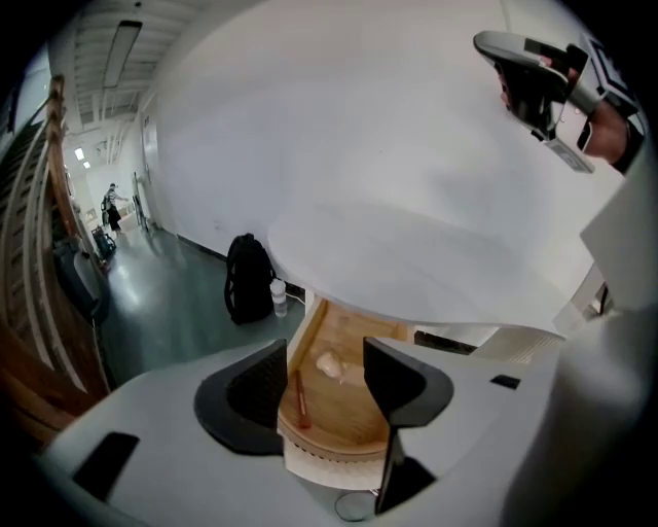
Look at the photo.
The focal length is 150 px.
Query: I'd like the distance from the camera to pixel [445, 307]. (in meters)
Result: around 0.172 m
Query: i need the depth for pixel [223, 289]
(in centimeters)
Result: around 118.9 cm
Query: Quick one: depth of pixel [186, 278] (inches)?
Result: around 50.1 in
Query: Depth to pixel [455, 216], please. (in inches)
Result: around 20.7 in
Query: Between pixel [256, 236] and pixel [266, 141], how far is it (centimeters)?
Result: around 61.1 cm
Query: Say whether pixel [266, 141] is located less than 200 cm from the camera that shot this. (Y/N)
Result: Y
